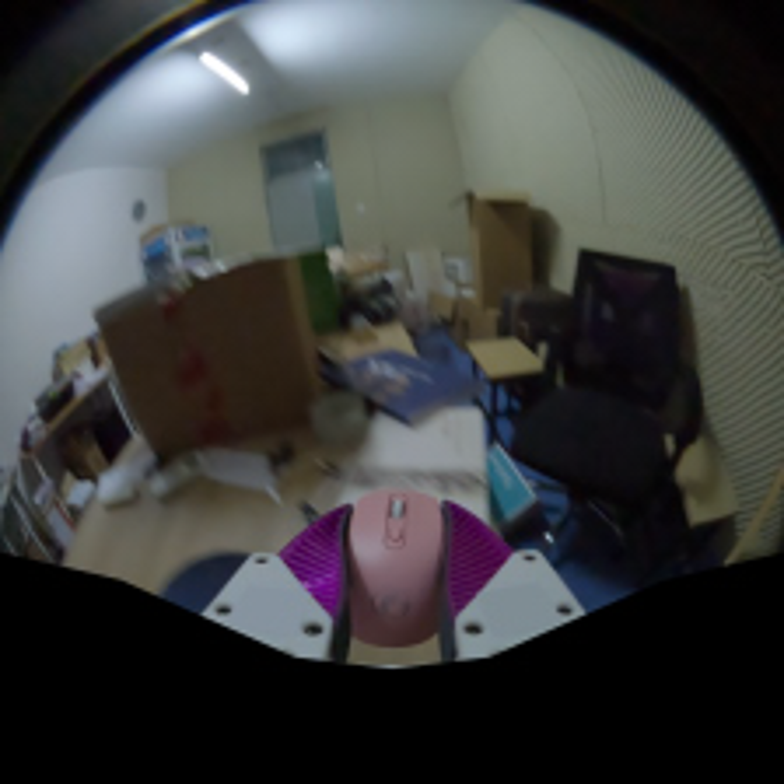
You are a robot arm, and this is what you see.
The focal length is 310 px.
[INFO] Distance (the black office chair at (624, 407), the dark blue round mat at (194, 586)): 1.240 metres
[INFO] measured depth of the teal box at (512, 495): 1.031 metres
